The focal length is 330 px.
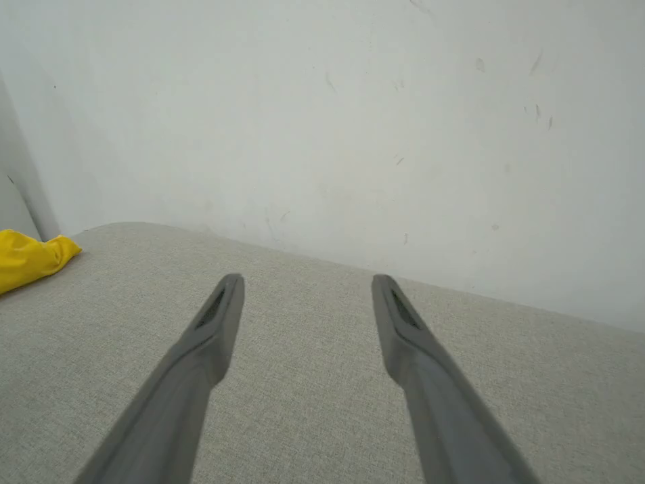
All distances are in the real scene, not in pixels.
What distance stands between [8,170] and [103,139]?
47.0 cm

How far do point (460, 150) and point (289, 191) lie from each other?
0.286 m

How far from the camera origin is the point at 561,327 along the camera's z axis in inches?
14.74

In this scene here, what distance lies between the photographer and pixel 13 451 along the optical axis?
21.4cm

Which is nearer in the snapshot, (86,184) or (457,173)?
(457,173)

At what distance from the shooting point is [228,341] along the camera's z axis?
8.9 cm

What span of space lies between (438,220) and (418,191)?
0.183 ft

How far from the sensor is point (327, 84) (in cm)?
48.8

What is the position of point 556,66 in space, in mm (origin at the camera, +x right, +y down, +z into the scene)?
(272, -204, 387)

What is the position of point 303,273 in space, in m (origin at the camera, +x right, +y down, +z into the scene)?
(-0.025, 0.042, 0.436)

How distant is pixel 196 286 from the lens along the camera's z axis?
387mm

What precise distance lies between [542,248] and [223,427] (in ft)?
1.582

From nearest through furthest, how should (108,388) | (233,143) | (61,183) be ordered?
(108,388) → (233,143) → (61,183)

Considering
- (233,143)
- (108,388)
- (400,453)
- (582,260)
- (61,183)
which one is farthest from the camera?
(61,183)

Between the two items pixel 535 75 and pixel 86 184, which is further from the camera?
pixel 86 184

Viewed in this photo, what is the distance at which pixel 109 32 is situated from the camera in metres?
0.577

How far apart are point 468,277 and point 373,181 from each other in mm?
221

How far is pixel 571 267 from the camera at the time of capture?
48.8cm

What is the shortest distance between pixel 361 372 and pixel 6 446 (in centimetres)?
26.8

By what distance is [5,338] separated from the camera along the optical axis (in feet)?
0.996

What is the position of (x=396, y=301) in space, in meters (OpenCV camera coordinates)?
(0.021, 0.017, 0.095)

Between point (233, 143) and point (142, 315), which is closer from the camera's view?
point (142, 315)

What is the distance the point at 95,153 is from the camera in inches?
29.11
